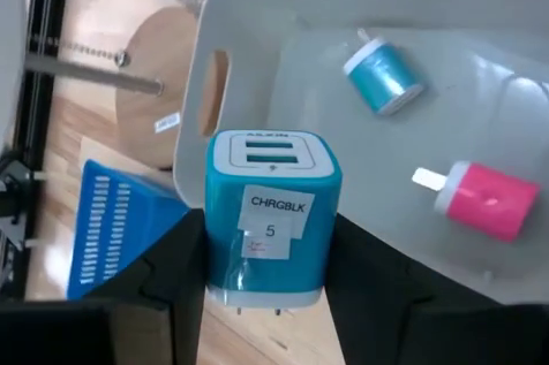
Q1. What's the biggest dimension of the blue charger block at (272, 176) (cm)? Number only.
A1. 4.5

